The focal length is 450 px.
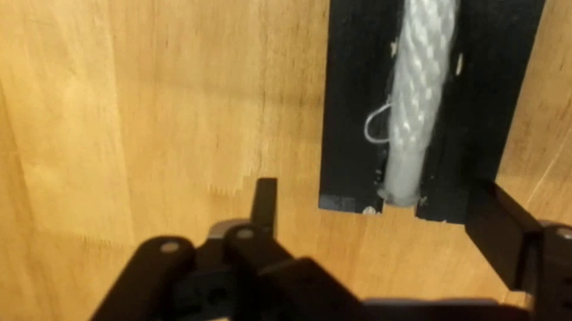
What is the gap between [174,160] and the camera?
10.74 inches

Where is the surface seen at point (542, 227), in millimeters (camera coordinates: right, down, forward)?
(72, 19, 125)

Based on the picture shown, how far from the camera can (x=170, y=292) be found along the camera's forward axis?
0.325ft

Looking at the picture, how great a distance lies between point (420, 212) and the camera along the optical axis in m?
0.18

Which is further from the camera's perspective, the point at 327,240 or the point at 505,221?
the point at 327,240

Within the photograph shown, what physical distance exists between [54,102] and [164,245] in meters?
0.20

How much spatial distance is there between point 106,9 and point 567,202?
0.26 metres

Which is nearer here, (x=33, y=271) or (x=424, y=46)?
(x=424, y=46)

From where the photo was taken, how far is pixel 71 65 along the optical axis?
0.26 m

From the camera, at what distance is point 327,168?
0.595 feet

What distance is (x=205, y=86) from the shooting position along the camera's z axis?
0.798 feet

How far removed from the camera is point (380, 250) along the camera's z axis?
0.27 metres

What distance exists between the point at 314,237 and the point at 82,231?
0.551ft

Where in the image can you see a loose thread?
[366, 129]

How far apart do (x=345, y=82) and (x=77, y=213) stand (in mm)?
233

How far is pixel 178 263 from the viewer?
0.349 feet

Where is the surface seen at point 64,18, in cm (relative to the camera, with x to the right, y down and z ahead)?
(-11.9, -7.7, 24.3)
